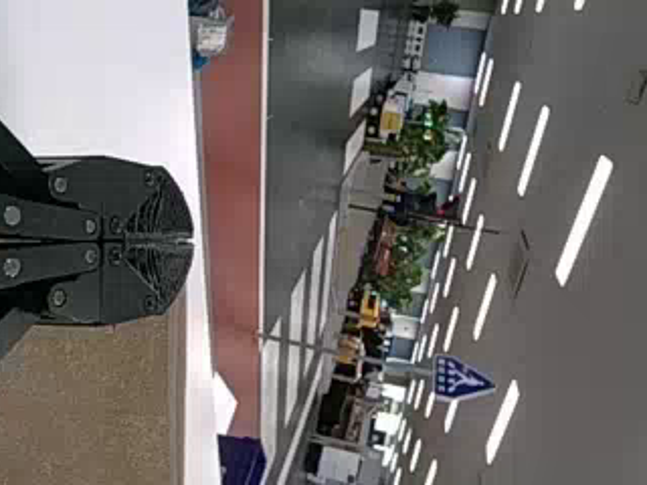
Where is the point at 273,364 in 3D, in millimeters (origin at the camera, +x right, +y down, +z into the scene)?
(-532, 1323, 4758)

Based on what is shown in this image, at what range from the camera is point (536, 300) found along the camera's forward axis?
15.998 feet

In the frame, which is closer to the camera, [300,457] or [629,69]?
[629,69]

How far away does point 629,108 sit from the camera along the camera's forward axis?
11.382ft

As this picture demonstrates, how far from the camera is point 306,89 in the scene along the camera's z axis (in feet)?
13.535

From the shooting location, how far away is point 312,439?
29.719 ft

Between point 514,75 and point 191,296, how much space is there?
31.078 feet

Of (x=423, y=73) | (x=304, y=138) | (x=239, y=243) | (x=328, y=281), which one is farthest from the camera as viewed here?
(x=423, y=73)

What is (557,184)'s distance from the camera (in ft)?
16.069

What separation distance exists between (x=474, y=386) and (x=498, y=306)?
11.380 feet

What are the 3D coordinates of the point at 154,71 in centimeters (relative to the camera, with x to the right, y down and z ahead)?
(-17.0, -17.2, 44.5)

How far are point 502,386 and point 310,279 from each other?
2.873 metres

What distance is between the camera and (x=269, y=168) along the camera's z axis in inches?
138.39

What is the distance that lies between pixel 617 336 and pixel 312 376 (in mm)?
5417

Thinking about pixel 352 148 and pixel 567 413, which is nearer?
pixel 567 413

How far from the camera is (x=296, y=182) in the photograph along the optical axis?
14.251 ft

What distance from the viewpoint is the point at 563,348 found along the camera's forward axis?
3.948 m

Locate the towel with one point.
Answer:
(71, 403)
